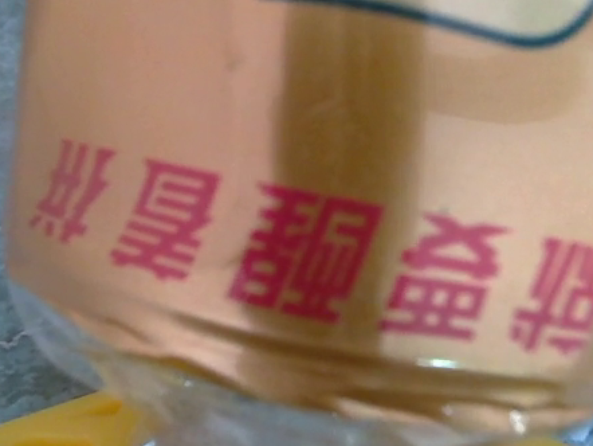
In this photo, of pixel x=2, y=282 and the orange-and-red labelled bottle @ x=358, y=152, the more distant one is pixel x=2, y=282.
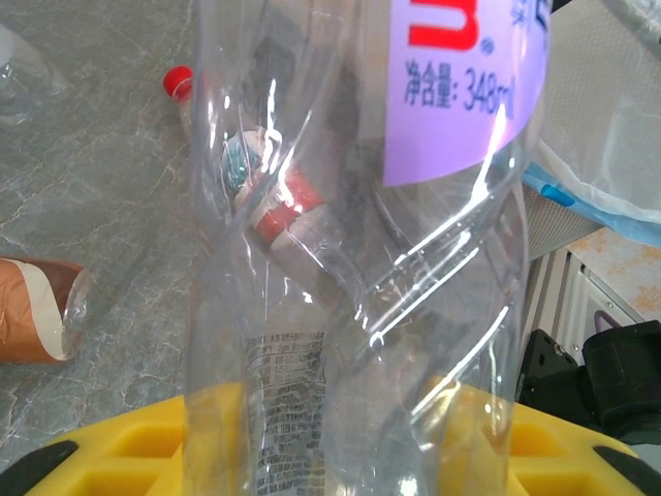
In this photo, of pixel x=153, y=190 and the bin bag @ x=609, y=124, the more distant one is pixel x=153, y=190.
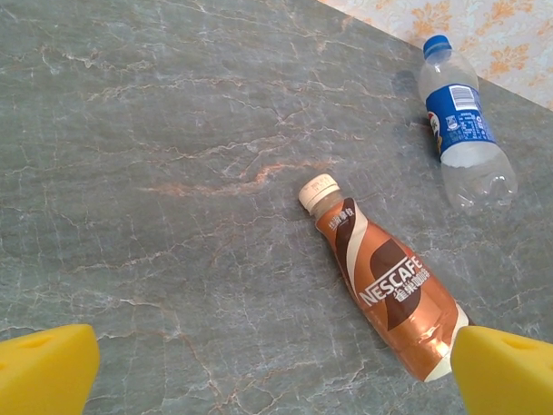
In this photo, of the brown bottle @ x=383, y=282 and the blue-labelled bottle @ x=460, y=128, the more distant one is the blue-labelled bottle.
